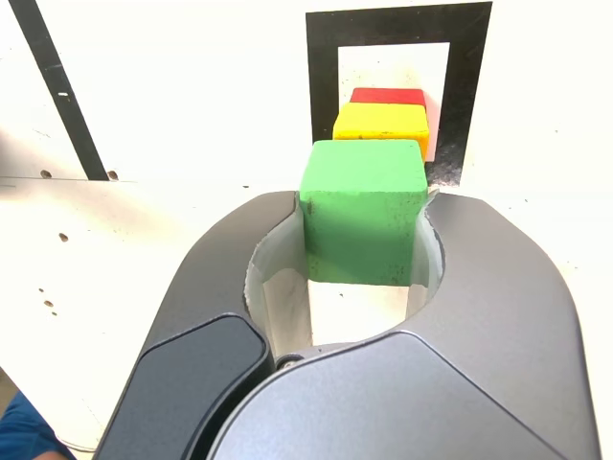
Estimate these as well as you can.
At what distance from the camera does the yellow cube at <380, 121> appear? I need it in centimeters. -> 16.5 centimeters
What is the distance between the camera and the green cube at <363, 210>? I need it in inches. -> 4.2 inches
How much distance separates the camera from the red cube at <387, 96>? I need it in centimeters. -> 21.2 centimeters
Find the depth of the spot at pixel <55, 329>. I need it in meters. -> 0.446 meters
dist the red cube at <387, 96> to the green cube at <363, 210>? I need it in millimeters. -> 130 millimeters
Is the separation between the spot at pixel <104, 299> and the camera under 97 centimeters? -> yes
